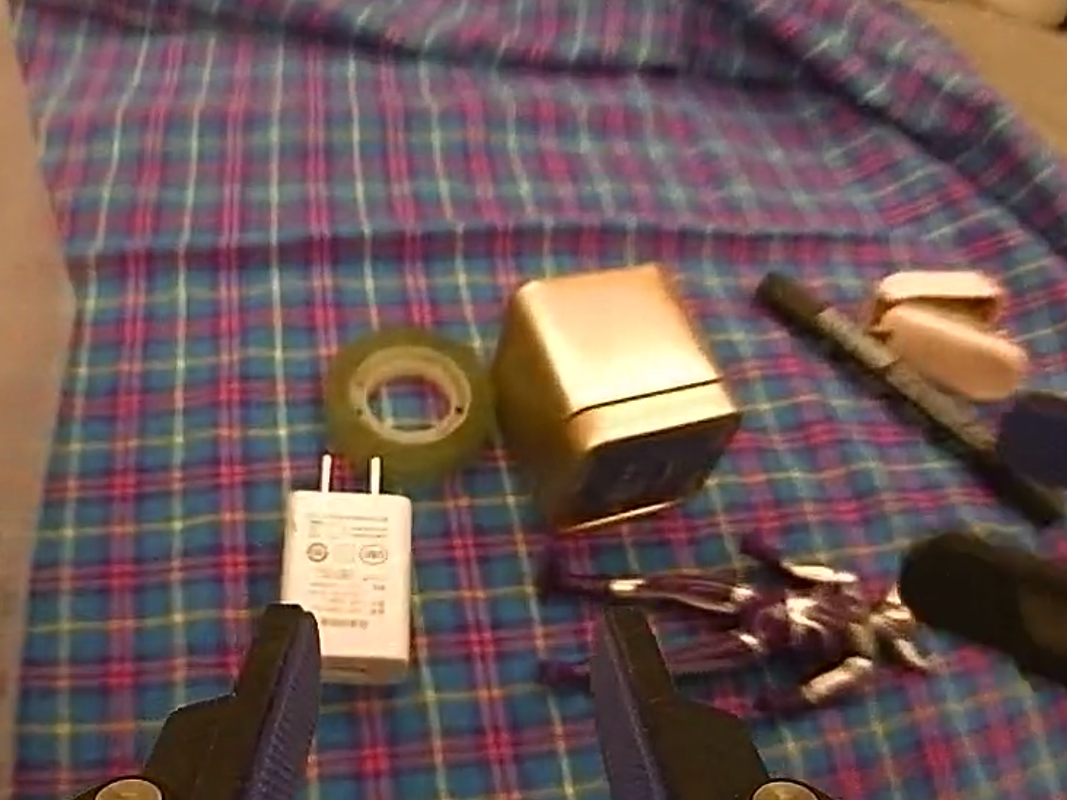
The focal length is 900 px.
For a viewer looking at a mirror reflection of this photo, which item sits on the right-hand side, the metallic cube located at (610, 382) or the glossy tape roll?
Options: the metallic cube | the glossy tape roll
the glossy tape roll
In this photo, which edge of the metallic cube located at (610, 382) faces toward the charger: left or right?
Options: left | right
left
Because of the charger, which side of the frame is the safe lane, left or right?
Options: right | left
right
